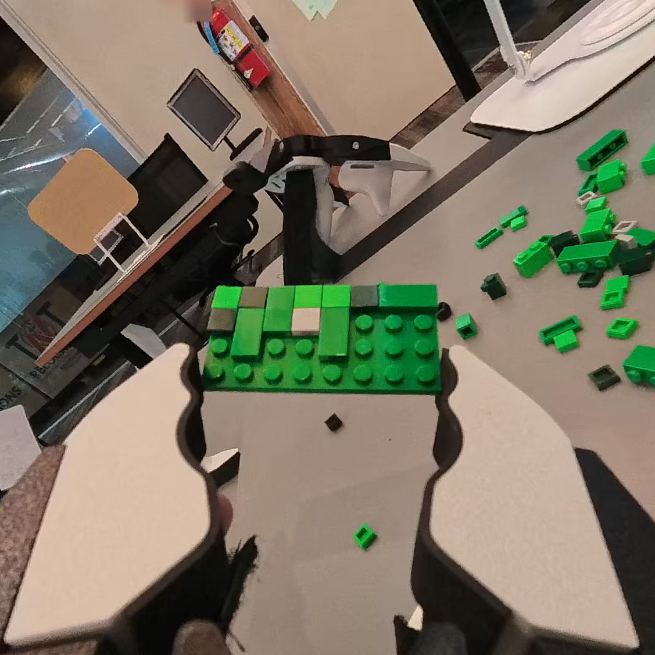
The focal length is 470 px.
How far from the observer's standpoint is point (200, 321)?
383.2 cm

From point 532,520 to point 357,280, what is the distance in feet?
1.062

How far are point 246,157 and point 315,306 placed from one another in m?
2.048

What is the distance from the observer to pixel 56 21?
322.7 centimetres

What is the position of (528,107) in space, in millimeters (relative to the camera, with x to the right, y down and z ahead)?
(161, -172, 403)

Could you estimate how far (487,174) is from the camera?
14.77 inches

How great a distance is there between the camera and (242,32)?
211.8cm

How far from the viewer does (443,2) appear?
349.3cm

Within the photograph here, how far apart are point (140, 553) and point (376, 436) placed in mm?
178

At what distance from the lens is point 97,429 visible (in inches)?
3.56

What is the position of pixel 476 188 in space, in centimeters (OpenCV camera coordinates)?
(11.1, -10.1, 36.9)

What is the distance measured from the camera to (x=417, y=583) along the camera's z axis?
73mm

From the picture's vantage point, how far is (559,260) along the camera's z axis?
0.232m

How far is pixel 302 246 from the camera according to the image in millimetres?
400

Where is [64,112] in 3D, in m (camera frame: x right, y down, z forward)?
(-1.917, -1.525, 3.570)
